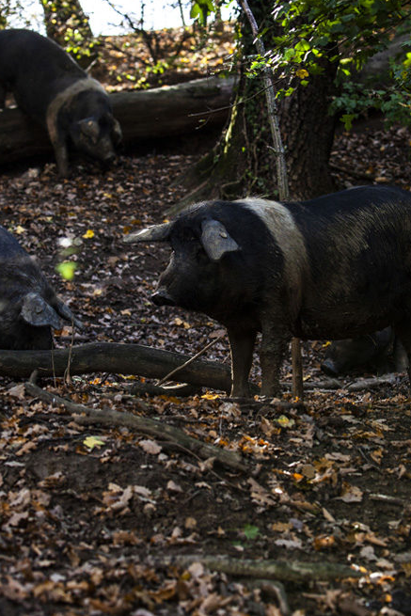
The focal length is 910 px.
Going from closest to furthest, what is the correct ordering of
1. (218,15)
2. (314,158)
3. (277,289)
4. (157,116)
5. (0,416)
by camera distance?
1. (0,416)
2. (277,289)
3. (314,158)
4. (157,116)
5. (218,15)

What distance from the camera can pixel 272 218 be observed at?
25.7 ft

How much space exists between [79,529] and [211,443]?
56.9 inches

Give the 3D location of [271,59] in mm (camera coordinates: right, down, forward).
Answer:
(582, -2191, 7936)

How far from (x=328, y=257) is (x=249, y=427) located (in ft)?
6.10

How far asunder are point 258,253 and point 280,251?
22cm

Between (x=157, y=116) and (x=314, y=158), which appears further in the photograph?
(x=157, y=116)

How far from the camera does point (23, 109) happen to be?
16029 mm

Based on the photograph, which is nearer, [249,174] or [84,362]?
[84,362]

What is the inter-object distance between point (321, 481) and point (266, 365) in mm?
1805

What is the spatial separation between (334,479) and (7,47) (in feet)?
40.6

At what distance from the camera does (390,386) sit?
967 cm

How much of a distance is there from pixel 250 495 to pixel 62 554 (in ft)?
4.59

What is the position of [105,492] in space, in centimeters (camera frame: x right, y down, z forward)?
(-60, 112, 561)

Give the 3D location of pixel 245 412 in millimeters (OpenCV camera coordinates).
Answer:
(312, 821, 7256)

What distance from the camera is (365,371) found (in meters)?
10.3

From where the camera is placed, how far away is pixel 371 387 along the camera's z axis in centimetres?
962

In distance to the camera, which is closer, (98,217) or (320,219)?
(320,219)

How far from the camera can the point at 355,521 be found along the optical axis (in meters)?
5.83

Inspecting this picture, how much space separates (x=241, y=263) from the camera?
7555 mm

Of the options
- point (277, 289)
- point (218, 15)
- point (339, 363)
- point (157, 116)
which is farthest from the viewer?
point (218, 15)

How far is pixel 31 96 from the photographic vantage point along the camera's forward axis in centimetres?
1581

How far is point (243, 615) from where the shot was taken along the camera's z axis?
4.65 metres
